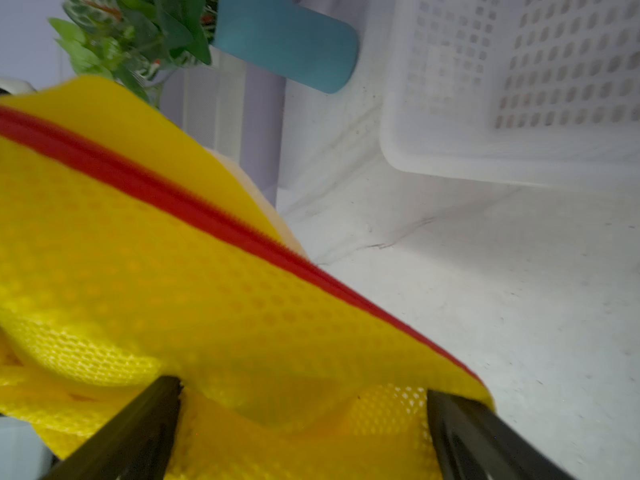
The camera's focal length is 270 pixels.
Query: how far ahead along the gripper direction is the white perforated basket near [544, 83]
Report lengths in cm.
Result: 19.6 centimeters.
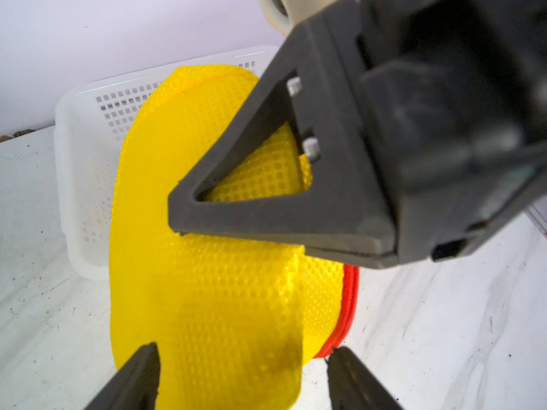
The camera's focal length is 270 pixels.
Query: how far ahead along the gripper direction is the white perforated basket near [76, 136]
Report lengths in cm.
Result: 31.7 centimeters.
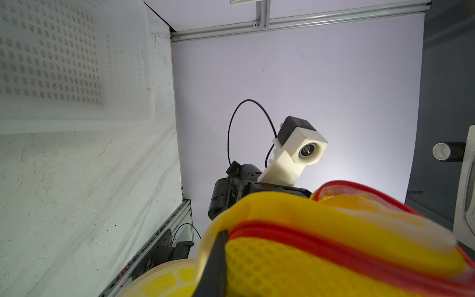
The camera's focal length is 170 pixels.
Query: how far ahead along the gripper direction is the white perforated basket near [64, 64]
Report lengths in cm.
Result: 27.9 centimeters.
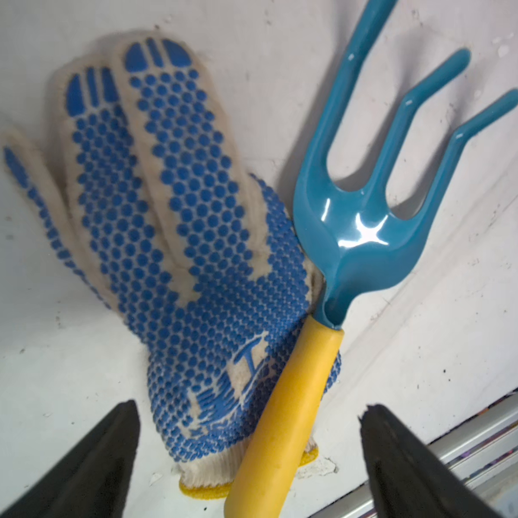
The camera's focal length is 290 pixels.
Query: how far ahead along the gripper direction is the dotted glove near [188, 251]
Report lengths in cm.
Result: 1.8 centimeters.
